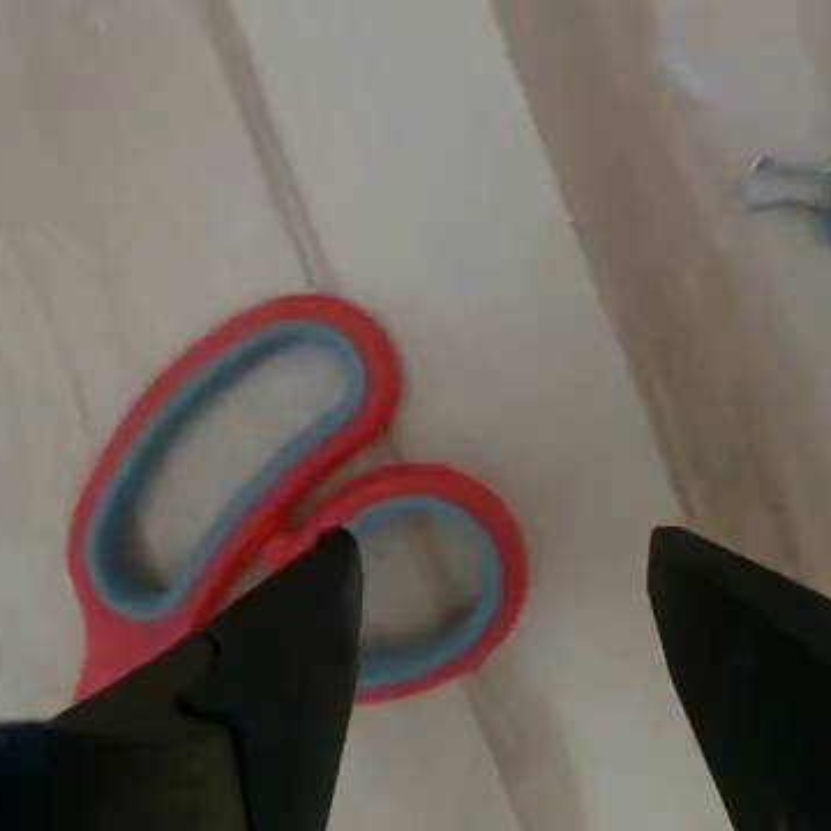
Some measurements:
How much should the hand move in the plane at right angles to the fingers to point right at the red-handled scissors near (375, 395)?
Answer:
left: 2.0 cm; up: 1.6 cm
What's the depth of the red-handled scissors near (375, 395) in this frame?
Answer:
12.7 cm
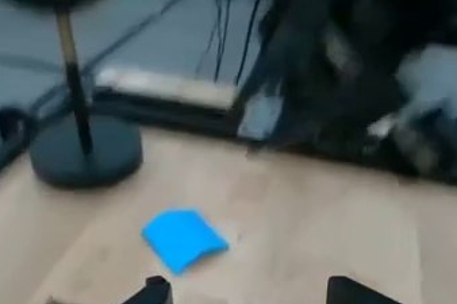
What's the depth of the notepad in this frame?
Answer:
49.2 cm
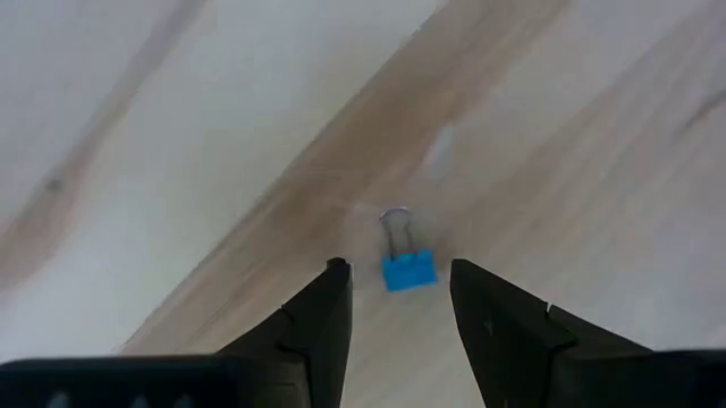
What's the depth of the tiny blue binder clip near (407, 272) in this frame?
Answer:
11.2 cm
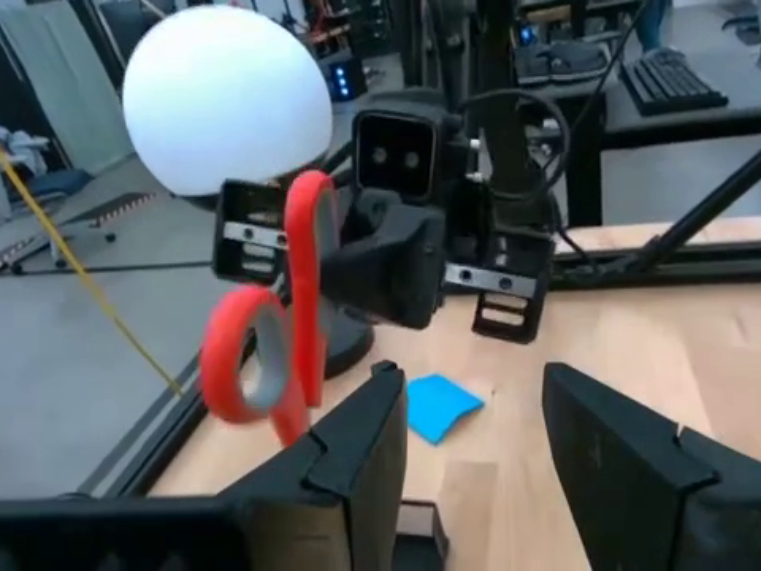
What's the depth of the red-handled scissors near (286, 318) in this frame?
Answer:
16.1 cm
